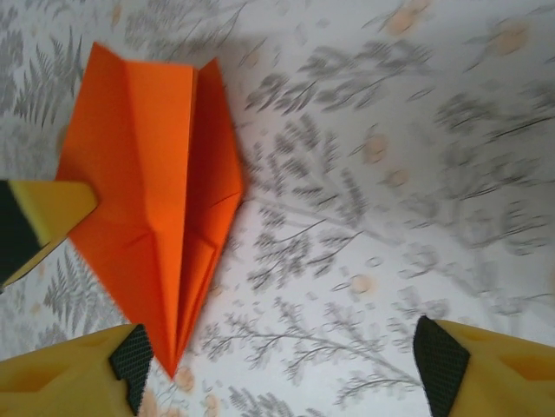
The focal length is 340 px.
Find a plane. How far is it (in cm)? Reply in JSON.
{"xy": [160, 200], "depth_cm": 20.0}
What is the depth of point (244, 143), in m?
0.211
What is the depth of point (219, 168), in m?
0.208
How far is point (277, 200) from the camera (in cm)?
19.6
